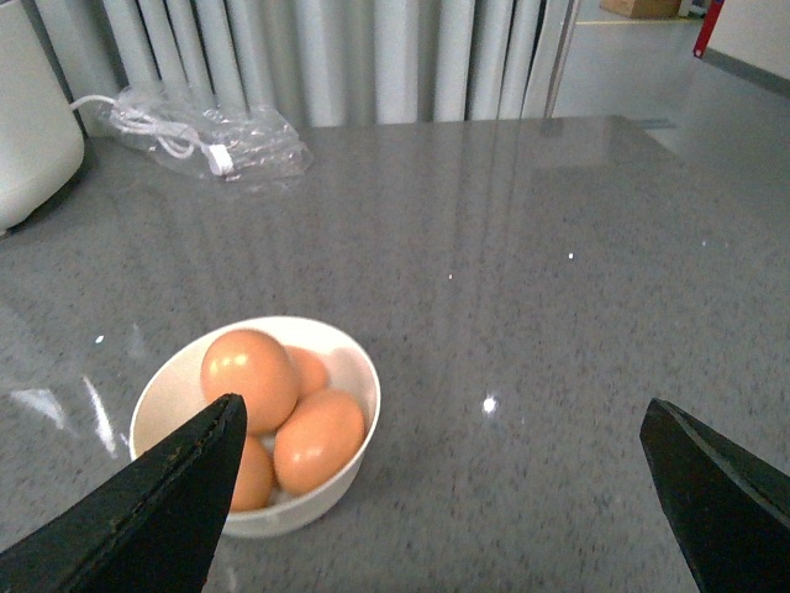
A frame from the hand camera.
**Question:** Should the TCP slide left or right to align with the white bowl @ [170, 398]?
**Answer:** left

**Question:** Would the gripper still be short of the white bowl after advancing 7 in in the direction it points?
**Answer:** no

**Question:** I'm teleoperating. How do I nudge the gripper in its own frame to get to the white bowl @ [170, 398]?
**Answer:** left: 4.9 in, down: 4.0 in, forward: 4.7 in

